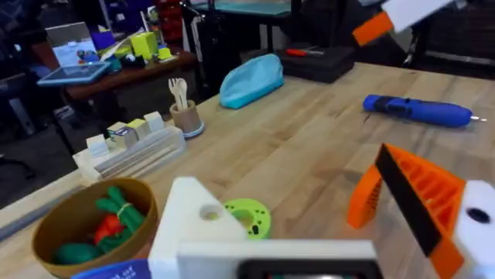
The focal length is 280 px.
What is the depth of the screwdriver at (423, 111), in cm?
57.3
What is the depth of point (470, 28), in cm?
137.0
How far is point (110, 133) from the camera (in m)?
0.55
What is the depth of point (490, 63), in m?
1.36
